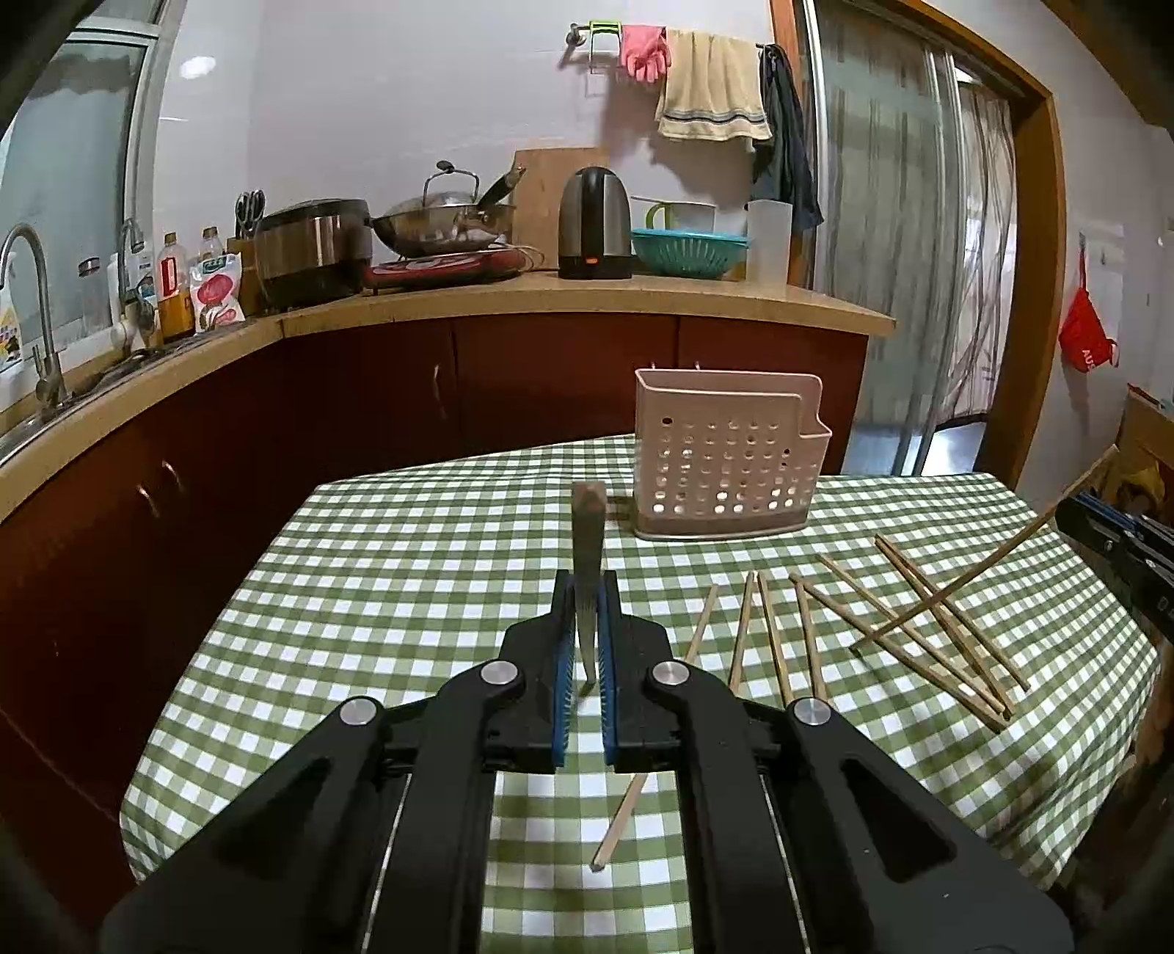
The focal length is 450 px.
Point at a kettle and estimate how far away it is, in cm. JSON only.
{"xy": [593, 213], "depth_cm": 72.5}
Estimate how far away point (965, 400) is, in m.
1.568
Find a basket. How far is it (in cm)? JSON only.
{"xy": [731, 448], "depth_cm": 36.7}
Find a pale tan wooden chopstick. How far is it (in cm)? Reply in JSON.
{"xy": [629, 800], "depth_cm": 19.8}
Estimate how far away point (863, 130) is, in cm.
106.2
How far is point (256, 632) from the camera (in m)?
0.284
